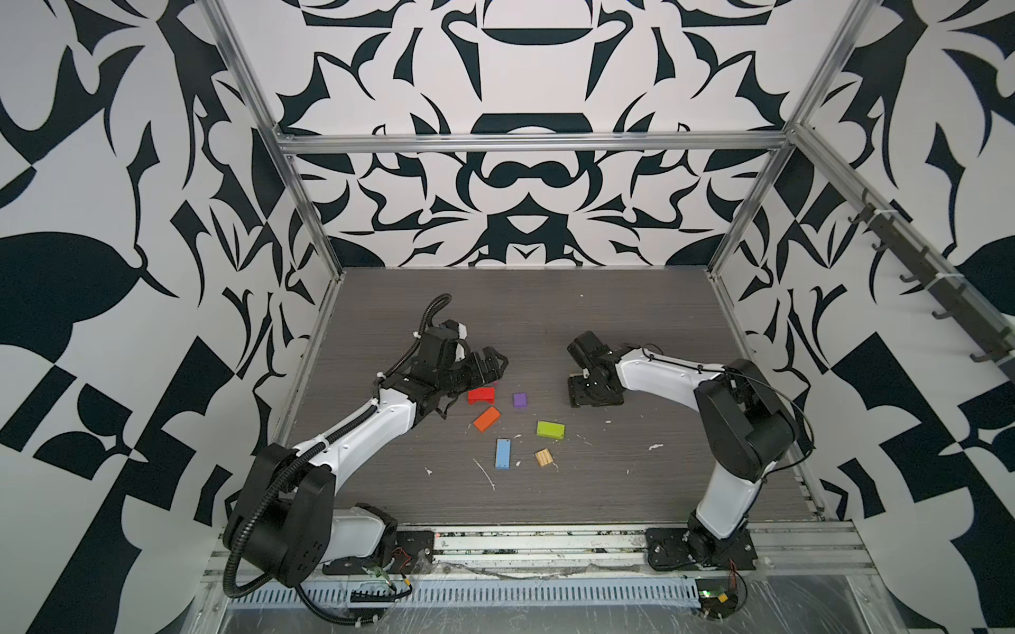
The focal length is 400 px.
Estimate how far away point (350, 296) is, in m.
1.206
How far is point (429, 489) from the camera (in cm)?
84.3
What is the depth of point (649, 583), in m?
0.726
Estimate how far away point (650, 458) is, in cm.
87.3
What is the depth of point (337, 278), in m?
1.255
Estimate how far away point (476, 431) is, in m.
0.900
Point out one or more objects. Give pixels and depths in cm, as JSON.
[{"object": "red rectangular block", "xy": [486, 393], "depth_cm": 93.7}, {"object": "aluminium base rail", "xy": [494, 554], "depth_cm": 76.2}, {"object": "lime green block", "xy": [545, 429], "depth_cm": 90.1}, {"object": "green circuit board", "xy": [719, 598], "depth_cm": 71.3}, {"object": "orange rectangular block", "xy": [490, 415], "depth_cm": 92.7}, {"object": "small natural wood block", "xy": [544, 456], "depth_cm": 86.0}]
